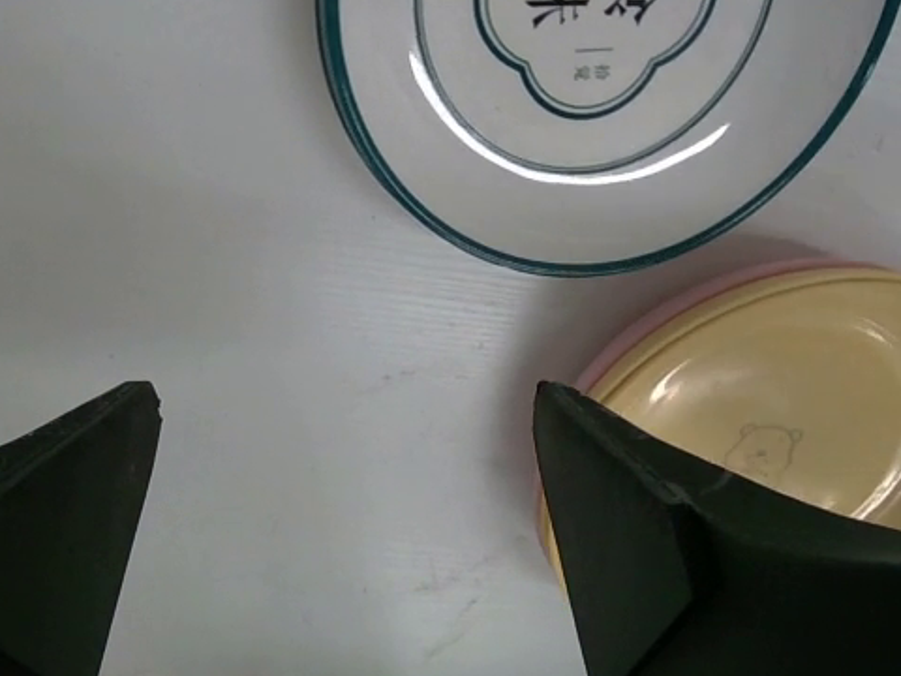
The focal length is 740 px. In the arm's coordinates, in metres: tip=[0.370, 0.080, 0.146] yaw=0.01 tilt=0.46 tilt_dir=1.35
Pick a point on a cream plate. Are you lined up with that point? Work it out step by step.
Cream plate: at (592, 53)
Where the gripper would land: (313, 207)
Gap right in the image ≈ 0.098 m
Gap up in the image ≈ 0.052 m
Image right, in the arm's axes = (cos(yaw), sin(yaw)) = (cos(0.01), sin(0.01)) = (1.000, 0.010)
Image up, in the arm's axes = (-sin(yaw), cos(yaw)) = (-0.010, 1.000)
Move = gap right × image right + gap up × image up = 0.098 × (1.000, 0.010) + 0.052 × (-0.010, 1.000) = (0.097, 0.053) m
Goal = tip + move = (0.370, 0.080) + (0.097, 0.053) = (0.467, 0.133) m
Length of the move = √(0.097² + 0.053²) = 0.111 m
Lined up (within 0.02 m)? 0.111 ≥ 0.02, so no
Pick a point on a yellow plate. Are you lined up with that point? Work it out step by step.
Yellow plate: at (817, 382)
Where the gripper would land: (313, 207)
Gap right in the image ≈ 0.207 m
Gap up in the image ≈ -0.080 m
Image right, in the arm's axes = (cos(yaw), sin(yaw)) = (cos(0.01), sin(0.01)) = (1.000, 0.010)
Image up, in the arm's axes = (-sin(yaw), cos(yaw)) = (-0.010, 1.000)
Move = gap right × image right + gap up × image up = 0.207 × (1.000, 0.010) + (-0.080) × (-0.010, 1.000) = (0.208, -0.078) m
Goal = tip + move = (0.370, 0.080) + (0.208, -0.078) = (0.578, 0.002) m
Length of the move = √(0.208² + (-0.078)²) = 0.222 m
Lined up (within 0.02 m)? 0.222 ≥ 0.02, so no
